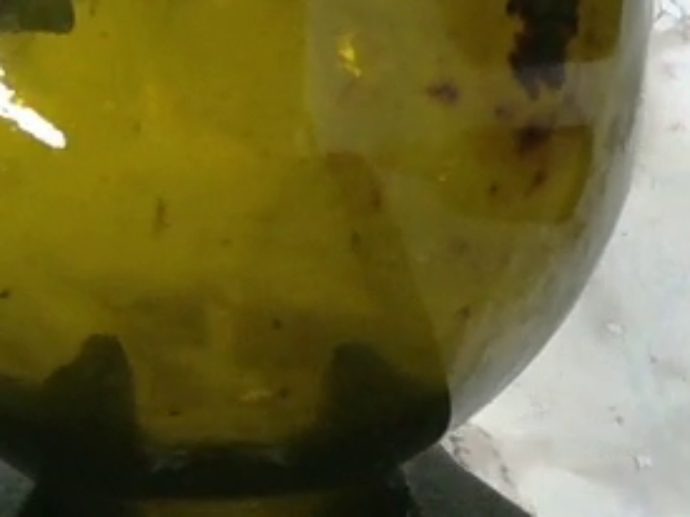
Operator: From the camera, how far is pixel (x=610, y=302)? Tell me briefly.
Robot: The depth of pixel (x=610, y=302) is 222 mm.
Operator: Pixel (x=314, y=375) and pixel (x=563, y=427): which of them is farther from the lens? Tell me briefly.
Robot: Of the pair pixel (x=314, y=375) and pixel (x=563, y=427), the one farther out is pixel (x=563, y=427).
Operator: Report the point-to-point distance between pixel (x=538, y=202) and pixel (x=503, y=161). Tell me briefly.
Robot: The vector from pixel (x=538, y=202) to pixel (x=503, y=161) has a length of 6 mm.
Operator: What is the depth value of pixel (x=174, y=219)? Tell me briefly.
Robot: Measured from the camera, pixel (x=174, y=219) is 79 mm away.
